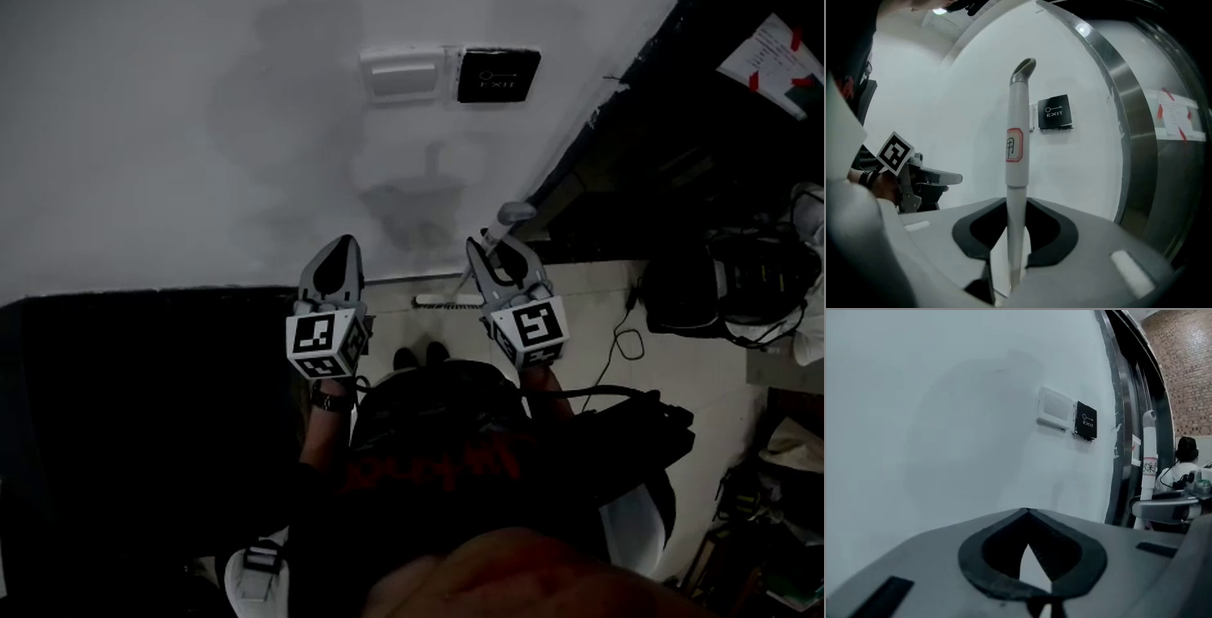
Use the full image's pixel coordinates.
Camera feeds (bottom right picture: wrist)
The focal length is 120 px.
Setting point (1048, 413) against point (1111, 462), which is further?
point (1111, 462)

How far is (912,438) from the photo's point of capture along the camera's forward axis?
0.537 feet

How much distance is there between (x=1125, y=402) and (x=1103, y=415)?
0.402ft

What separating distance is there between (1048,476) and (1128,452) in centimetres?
31.4

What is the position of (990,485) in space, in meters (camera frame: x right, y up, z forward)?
(-0.051, -0.039, 0.216)

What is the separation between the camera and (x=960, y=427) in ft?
0.627

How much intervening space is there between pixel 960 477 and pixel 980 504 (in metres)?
0.060

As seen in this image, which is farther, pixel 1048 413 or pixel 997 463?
pixel 1048 413

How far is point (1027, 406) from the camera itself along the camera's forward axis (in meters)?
0.230

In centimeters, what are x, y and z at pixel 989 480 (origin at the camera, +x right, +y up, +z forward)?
(-5.2, -3.0, 21.5)

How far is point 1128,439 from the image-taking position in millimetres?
315

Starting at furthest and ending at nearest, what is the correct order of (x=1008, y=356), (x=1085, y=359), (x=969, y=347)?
(x=1085, y=359) → (x=1008, y=356) → (x=969, y=347)

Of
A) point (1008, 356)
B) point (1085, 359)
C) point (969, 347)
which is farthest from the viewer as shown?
point (1085, 359)

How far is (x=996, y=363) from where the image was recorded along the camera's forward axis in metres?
0.199

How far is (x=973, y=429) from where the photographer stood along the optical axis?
199 millimetres

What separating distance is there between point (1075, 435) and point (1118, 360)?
427 mm

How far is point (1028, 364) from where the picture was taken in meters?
0.223

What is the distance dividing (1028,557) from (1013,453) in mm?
245

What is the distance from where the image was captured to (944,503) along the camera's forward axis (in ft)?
0.623

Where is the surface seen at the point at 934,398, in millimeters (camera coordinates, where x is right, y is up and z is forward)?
(-146, 108, 170)

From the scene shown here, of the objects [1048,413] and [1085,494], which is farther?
[1085,494]

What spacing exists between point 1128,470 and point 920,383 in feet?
1.942

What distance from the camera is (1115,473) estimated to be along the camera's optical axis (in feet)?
1.082
